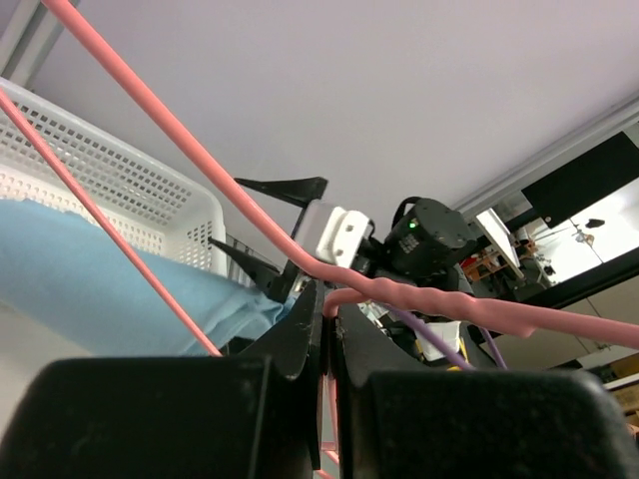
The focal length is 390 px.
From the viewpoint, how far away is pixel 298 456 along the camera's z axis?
0.207ft

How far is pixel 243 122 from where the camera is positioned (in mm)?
601

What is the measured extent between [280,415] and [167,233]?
654mm

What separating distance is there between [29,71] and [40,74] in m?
0.060

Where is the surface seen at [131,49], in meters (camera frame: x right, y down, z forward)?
(-0.255, -0.251, 0.508)

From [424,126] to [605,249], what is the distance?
4347 mm

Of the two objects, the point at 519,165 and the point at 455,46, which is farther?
the point at 519,165

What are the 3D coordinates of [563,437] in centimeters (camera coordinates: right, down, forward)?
(1.8, 1.5, 2.9)

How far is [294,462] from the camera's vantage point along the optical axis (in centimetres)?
6.0

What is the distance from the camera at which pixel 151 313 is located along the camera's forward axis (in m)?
0.347

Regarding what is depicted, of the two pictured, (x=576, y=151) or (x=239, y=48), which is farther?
(x=576, y=151)

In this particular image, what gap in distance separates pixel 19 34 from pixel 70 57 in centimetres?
7.5

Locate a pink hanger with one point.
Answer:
[200,153]

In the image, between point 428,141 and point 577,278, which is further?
point 577,278

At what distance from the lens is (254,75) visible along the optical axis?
0.549 m

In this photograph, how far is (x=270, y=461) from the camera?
44mm

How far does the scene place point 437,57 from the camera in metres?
0.555

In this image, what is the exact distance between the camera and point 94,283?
0.348 m
